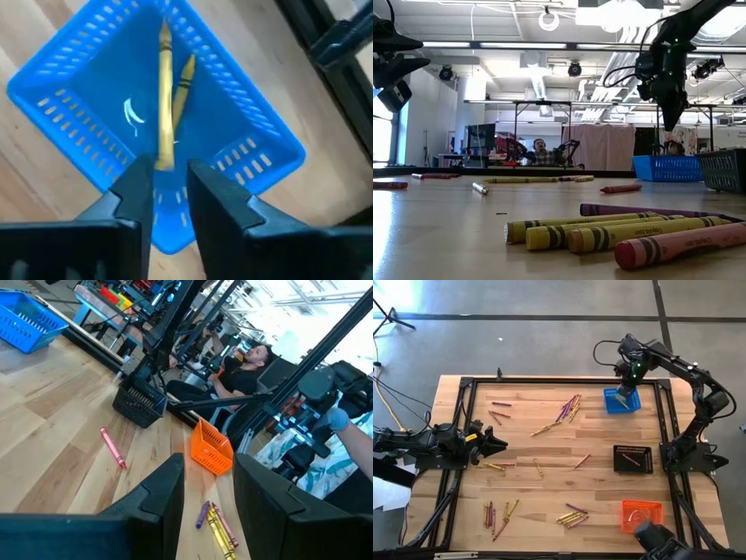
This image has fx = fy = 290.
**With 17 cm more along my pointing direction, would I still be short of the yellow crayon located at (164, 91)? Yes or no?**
no

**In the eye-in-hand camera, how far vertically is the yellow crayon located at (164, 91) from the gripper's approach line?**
0.2 cm up

